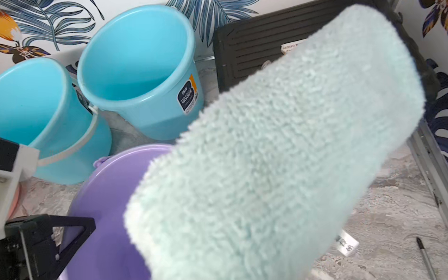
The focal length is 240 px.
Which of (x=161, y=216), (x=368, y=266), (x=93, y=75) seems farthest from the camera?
(x=93, y=75)

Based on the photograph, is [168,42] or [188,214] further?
[168,42]

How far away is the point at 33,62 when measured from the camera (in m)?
0.455

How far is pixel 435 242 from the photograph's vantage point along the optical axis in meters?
0.370

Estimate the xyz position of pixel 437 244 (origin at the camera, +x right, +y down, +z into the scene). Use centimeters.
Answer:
(33.4, 15.3, 36.9)

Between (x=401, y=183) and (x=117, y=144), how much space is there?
1.932 ft

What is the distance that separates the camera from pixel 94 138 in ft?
1.582

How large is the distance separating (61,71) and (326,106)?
0.491 m

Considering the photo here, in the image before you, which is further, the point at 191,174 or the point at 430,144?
the point at 430,144

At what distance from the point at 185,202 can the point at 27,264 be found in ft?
0.898

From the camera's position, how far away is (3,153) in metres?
0.236

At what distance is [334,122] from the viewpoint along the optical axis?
0.266 feet

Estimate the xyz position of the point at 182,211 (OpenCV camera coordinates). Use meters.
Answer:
(-0.011, 0.017, 0.061)

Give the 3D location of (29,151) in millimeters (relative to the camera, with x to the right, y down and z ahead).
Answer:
(-213, 13, 254)

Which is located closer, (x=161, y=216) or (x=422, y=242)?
(x=161, y=216)

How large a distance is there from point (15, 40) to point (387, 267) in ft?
2.891

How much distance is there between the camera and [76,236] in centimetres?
28.2

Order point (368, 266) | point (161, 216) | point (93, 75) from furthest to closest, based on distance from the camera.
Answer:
point (93, 75), point (368, 266), point (161, 216)

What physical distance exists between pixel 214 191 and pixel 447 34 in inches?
21.97

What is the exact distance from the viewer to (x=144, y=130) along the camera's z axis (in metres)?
0.476

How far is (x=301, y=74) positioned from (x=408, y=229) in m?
0.436

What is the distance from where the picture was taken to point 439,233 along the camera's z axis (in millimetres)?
375

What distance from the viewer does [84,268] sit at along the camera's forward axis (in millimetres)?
298
